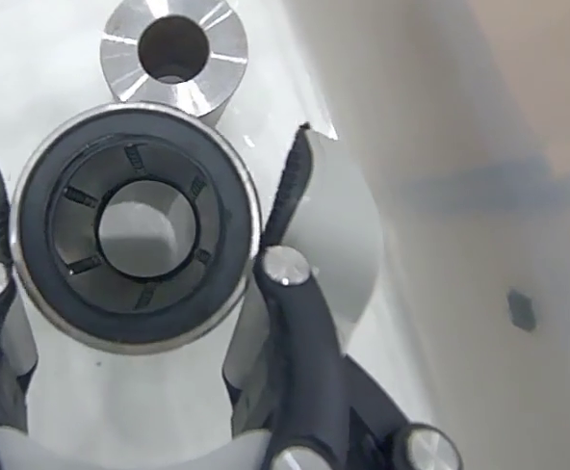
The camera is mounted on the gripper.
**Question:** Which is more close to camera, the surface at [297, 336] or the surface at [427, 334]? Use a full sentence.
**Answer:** Between the surface at [297, 336] and the surface at [427, 334], the one that comes first in depth is the surface at [297, 336].

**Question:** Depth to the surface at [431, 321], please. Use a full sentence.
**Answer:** The distance between the lens and the surface at [431, 321] is 0.165 m.

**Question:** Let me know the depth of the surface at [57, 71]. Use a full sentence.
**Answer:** From the lens, the surface at [57, 71] is about 0.149 m away.

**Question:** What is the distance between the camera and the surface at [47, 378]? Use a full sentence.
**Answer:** Seen from the camera, the surface at [47, 378] lies at a depth of 0.150 m.

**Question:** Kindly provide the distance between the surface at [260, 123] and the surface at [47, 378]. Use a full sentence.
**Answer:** The straight-line distance between the surface at [260, 123] and the surface at [47, 378] is 0.116 m.

